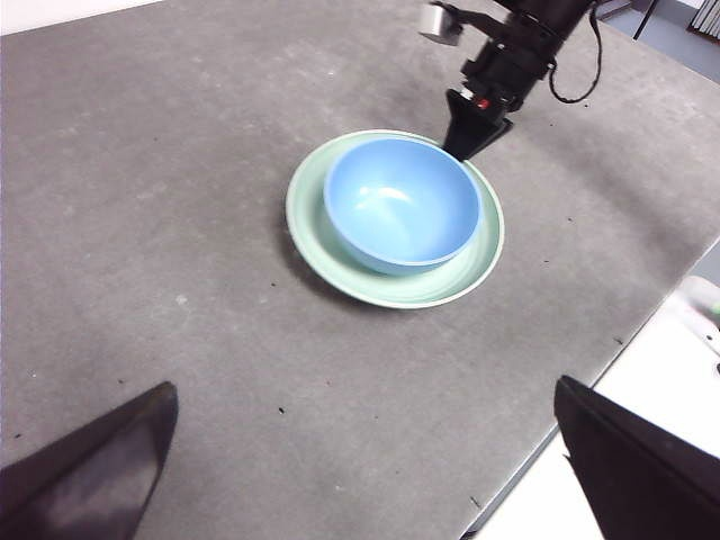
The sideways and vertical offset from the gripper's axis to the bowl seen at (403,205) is 35 millimeters right and 51 millimeters down.
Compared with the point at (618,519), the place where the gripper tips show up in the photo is higher.
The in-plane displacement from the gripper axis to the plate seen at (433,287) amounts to 60 millimeters right and 111 millimeters down.
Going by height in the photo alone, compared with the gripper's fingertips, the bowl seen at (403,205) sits higher.
